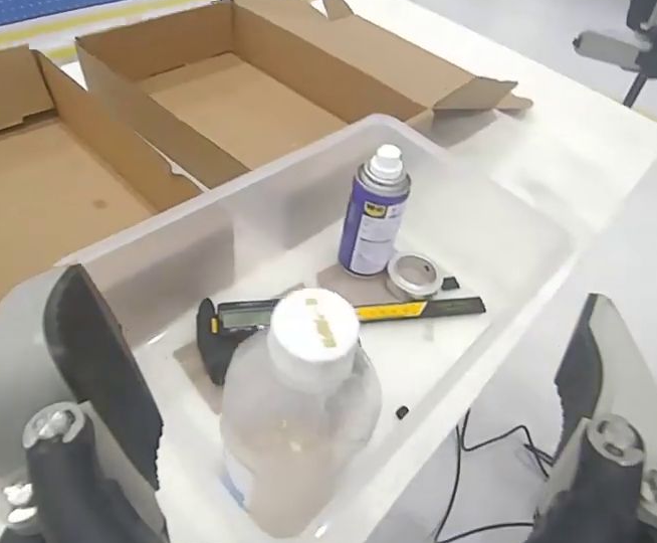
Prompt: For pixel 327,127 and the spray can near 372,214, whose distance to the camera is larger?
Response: pixel 327,127

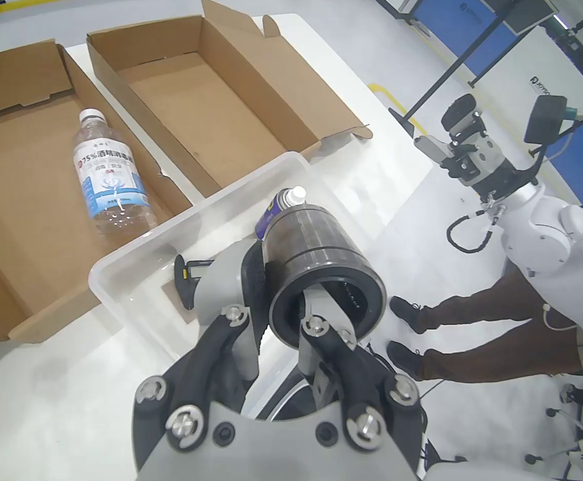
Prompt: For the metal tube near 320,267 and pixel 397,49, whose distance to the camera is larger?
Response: pixel 397,49

